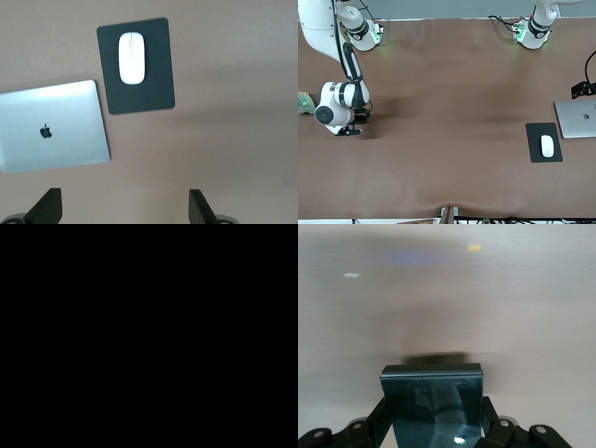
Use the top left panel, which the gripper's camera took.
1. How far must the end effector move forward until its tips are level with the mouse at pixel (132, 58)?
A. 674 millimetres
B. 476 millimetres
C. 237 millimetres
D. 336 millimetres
D
